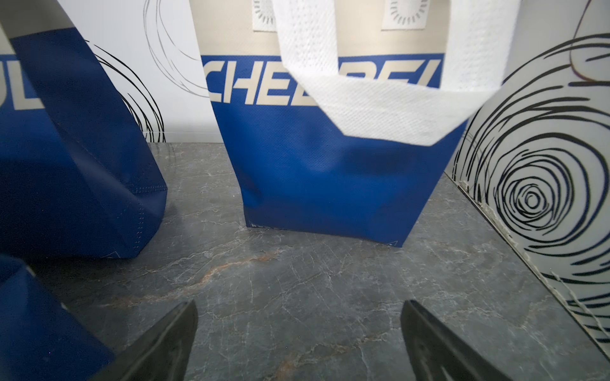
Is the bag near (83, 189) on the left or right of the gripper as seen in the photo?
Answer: Left
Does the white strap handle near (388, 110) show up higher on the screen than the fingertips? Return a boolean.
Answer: True
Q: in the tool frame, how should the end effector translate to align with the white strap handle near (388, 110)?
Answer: Right 1.6 inches / up 2.9 inches
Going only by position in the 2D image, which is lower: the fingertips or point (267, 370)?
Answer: Point (267, 370)
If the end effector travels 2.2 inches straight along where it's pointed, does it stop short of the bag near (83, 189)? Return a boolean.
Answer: True
